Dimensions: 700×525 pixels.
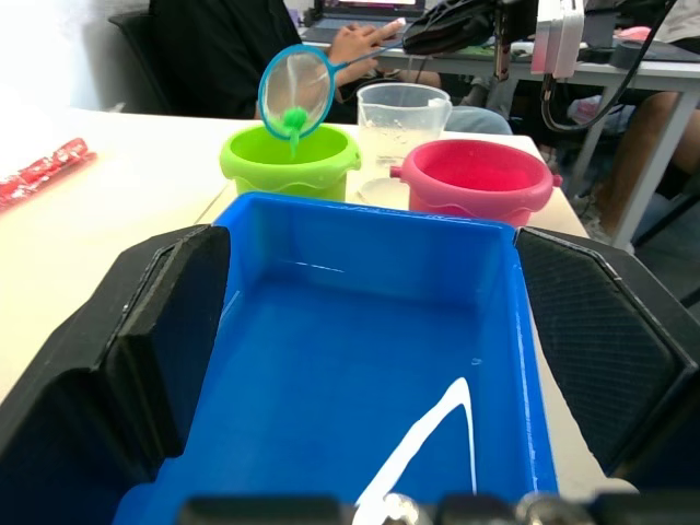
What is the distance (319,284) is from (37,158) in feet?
1.31

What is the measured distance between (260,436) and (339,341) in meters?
0.08

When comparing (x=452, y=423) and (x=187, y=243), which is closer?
(x=187, y=243)

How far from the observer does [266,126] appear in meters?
0.37

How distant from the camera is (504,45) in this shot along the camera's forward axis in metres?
0.37

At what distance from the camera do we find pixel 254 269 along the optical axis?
0.32m

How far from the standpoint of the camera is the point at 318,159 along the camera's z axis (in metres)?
0.39

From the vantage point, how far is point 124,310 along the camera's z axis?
0.06 m

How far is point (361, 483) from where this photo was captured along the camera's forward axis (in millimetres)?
204

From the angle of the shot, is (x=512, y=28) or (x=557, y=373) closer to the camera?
(x=557, y=373)

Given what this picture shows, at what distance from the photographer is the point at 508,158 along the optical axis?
1.219 ft

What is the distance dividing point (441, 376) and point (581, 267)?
19.5 centimetres

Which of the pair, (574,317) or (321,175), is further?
(321,175)

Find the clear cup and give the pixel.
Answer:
(403,115)

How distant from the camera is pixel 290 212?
0.31 meters

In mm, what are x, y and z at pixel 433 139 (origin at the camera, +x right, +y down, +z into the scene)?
(85, -119, 427)

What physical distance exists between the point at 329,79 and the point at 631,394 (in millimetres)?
351

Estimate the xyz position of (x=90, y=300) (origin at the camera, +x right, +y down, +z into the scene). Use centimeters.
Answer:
(-3.7, 0.6, 6.2)
